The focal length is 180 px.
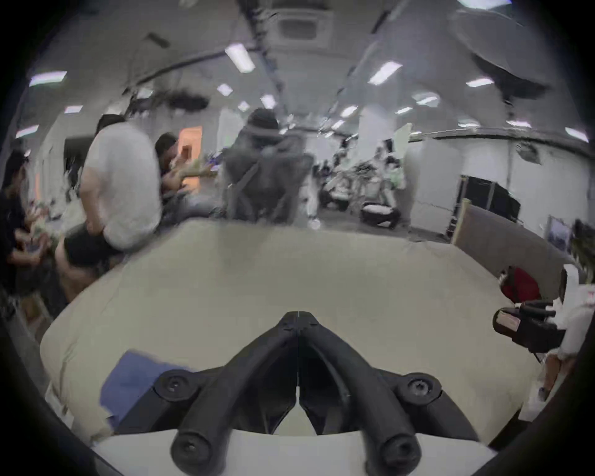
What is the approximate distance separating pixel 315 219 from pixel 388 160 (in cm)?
159.4

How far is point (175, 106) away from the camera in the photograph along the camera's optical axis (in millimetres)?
4026

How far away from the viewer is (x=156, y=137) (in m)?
4.493

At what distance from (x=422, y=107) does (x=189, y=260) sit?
8610mm

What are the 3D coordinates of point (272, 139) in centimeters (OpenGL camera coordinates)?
(-11.8, 46.2, -73.8)

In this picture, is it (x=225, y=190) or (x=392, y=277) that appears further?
(x=225, y=190)

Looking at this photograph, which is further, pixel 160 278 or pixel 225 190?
pixel 225 190

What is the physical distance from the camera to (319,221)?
287.5 cm

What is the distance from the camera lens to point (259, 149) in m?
0.769

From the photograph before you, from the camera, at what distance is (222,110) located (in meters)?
4.968

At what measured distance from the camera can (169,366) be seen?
0.759 ft

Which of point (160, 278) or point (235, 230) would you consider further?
point (235, 230)

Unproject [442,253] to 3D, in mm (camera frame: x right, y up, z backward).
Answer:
(936, -93, -887)

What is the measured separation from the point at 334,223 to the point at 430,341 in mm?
2571

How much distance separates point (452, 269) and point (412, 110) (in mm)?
7636

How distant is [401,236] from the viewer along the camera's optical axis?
8.316 ft

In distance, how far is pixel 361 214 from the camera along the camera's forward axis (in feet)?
9.787
